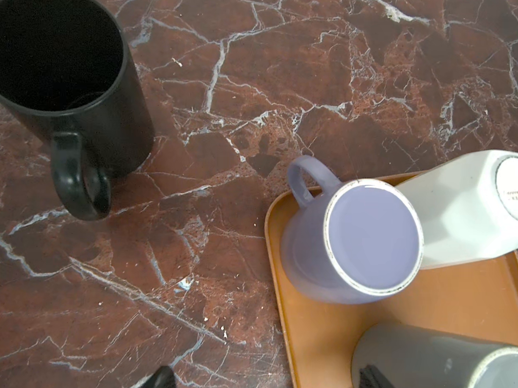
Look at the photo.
[request] Seen in this image, does the gripper lie right or left of the tray @ (474, 299)? Return JSON.
[reply] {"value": "left"}
[request] On screen, must the tray @ (474, 299) move down or up to reach the black mug? Return JSON.
[reply] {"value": "up"}
[request] On which side of the black mug does the gripper appear in the picture, right or left? Return JSON.
[reply] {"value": "right"}
[request] Would a robot that picked up the tray @ (474, 299) and carried it to the black mug need to move it farther from the camera or closer to the camera? Return JSON.
[reply] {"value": "closer"}
